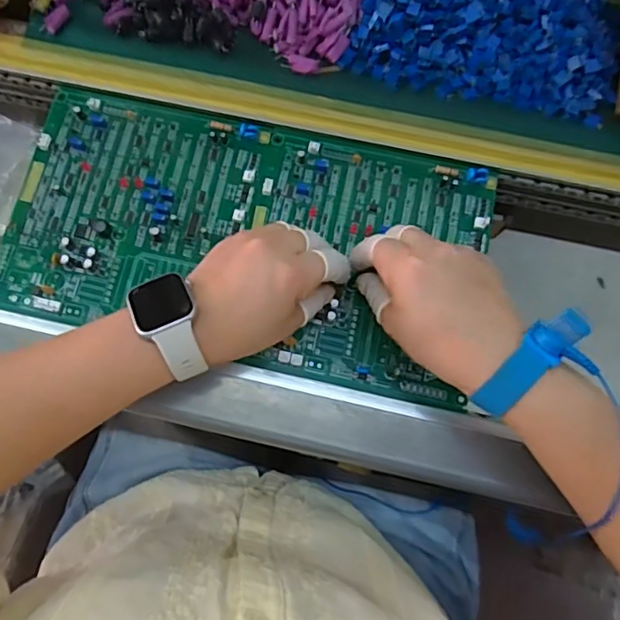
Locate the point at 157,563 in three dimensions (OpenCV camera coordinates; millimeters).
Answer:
(-88, 145, 322)

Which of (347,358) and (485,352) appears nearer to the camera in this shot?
(485,352)

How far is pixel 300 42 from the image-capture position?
17.38 inches

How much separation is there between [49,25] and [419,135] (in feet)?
1.015

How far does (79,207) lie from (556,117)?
375mm

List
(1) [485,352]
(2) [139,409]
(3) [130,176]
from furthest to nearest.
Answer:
(3) [130,176] > (2) [139,409] > (1) [485,352]

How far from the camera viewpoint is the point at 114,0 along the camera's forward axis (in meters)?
0.439

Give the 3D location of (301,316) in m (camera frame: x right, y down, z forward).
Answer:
(-0.006, 0.004, 0.362)

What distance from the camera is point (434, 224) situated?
0.433 meters

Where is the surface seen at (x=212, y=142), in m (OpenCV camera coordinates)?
(-0.078, -0.133, 0.432)

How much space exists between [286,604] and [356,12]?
16.64 inches

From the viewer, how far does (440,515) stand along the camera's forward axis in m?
0.539

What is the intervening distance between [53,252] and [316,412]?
0.228 metres

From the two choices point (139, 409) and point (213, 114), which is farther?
point (213, 114)

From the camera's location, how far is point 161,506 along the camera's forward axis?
0.472m

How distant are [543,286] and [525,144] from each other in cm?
15.6

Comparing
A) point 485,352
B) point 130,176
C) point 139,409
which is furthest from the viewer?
point 130,176

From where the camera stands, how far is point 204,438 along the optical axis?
54.0cm

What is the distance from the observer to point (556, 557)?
69.8 centimetres

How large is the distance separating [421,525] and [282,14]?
1.520 ft

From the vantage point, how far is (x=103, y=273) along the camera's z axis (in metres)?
0.406

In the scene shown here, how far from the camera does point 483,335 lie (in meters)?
0.318

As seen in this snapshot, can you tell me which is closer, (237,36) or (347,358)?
(347,358)
